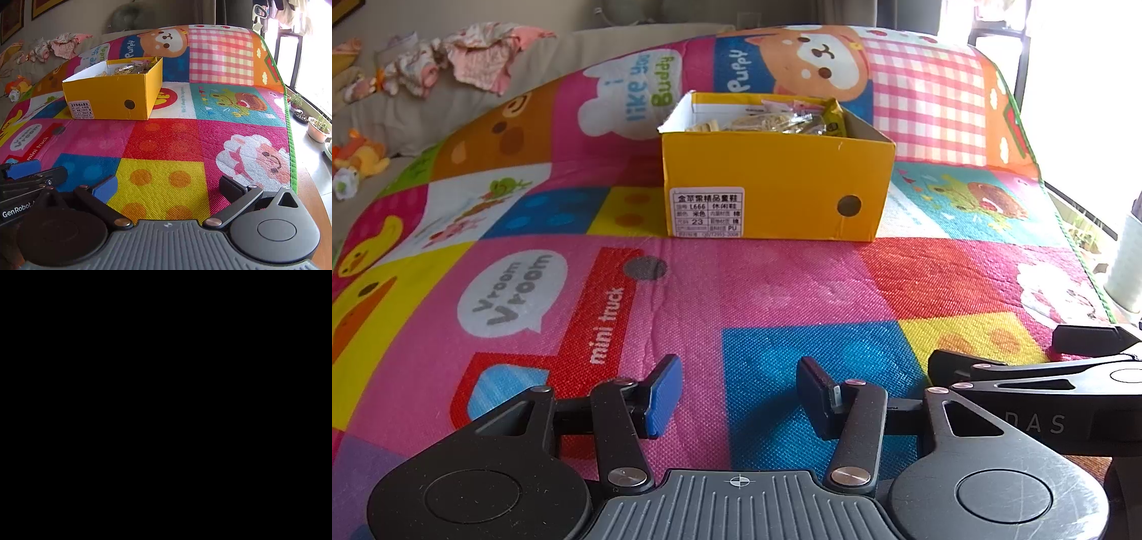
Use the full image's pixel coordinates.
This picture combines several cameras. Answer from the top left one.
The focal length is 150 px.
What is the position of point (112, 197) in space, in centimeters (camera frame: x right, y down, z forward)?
(-5.5, 5.7, 14.0)

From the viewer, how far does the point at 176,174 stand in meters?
0.17

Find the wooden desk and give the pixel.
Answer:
(315,197)

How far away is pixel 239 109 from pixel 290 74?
2.93 metres

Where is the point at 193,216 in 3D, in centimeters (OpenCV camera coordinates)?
(2.2, 6.8, 12.5)

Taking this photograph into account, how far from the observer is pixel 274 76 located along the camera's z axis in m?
0.38

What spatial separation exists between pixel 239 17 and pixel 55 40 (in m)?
1.36

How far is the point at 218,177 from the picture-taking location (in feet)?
0.53

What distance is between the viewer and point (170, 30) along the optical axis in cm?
38.7

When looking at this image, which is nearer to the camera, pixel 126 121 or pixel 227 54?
pixel 126 121

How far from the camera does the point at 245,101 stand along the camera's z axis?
1.027ft

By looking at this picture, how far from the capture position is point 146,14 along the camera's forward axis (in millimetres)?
863

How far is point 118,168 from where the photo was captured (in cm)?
17.0

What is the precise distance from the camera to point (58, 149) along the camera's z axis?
0.19m

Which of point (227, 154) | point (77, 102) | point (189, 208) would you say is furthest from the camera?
point (77, 102)

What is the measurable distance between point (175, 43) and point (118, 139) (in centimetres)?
32.4

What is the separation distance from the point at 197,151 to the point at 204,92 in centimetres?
20.1

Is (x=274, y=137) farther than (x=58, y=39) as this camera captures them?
No
